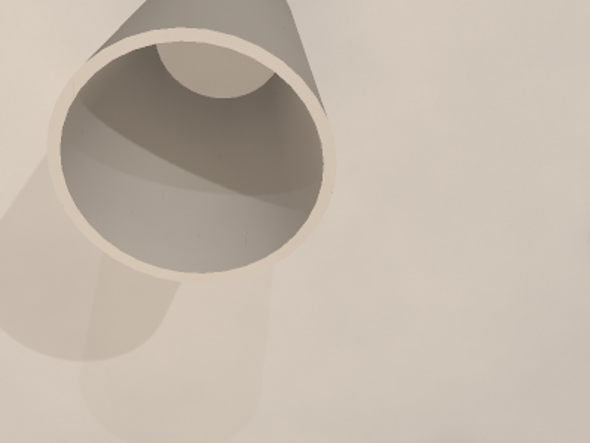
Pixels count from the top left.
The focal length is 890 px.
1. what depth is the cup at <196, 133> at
27.0 centimetres
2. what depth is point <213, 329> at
34.2 centimetres
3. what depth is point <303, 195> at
22.1 centimetres
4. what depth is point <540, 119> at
29.5 centimetres
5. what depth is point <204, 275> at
22.2 centimetres
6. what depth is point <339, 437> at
37.2 centimetres
